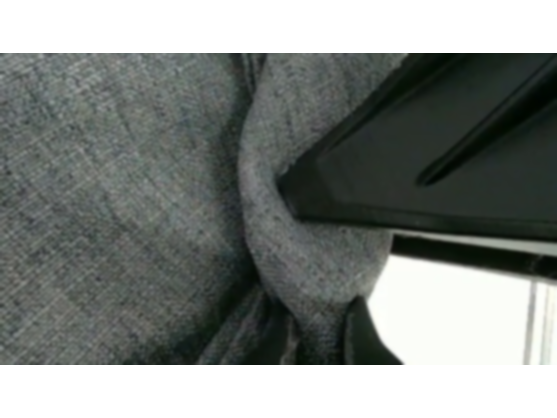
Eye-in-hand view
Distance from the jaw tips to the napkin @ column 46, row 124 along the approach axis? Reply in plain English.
The napkin @ column 46, row 124 lies ahead of the gripper tips, along the gripper axis, by 0.9cm.
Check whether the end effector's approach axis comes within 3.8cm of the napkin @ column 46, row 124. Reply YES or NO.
NO
